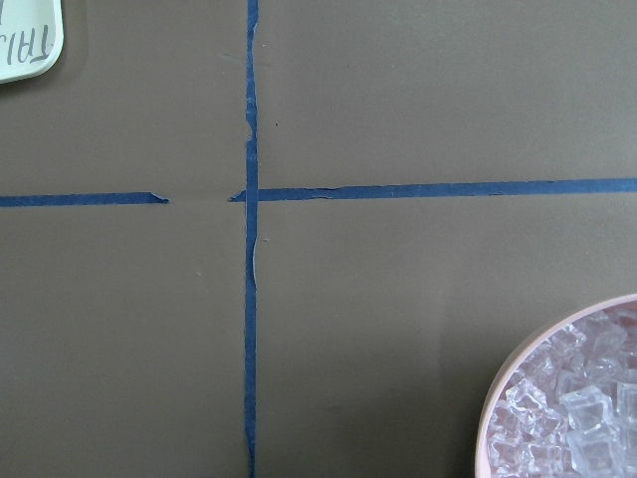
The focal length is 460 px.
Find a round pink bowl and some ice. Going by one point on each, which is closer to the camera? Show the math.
Round pink bowl: pixel (492, 397), depth ≈ 25.2 cm
Ice: pixel (589, 407), depth ≈ 28.3 cm
Comparison: 25.2 < 28.3
Closer to the camera: round pink bowl
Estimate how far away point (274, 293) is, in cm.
37.7
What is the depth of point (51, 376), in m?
0.413
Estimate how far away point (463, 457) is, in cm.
34.7
